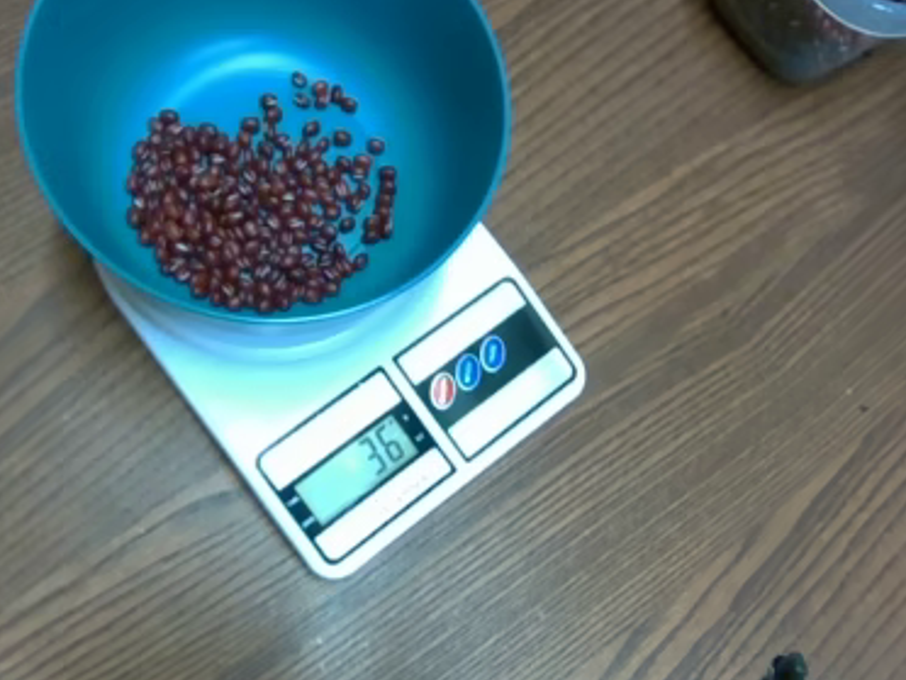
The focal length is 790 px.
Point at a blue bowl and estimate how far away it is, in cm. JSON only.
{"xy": [84, 88], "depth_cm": 28.9}
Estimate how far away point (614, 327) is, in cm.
37.8
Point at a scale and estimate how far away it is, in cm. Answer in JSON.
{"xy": [534, 408], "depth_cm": 34.9}
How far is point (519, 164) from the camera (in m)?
0.388
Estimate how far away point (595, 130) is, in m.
0.398
